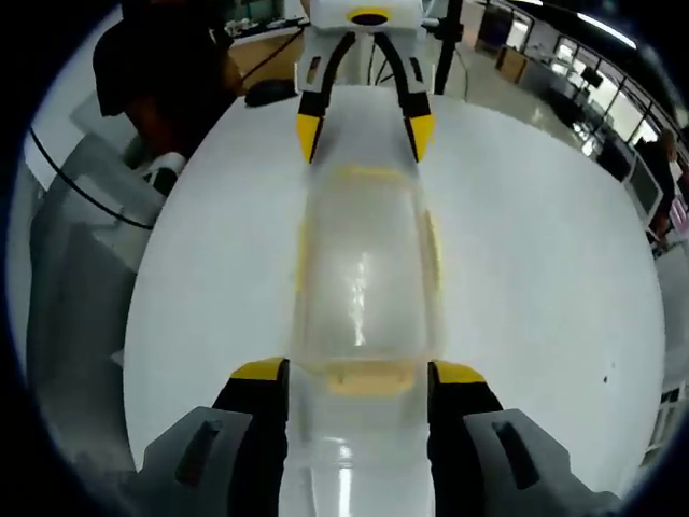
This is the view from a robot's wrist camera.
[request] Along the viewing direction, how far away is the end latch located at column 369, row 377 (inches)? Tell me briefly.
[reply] It's roughly 5.8 inches from the lens.
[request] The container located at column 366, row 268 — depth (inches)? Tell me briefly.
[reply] Somewhere near 7.1 inches.
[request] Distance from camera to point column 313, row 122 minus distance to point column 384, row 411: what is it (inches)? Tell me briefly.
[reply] About 1.2 inches further away.
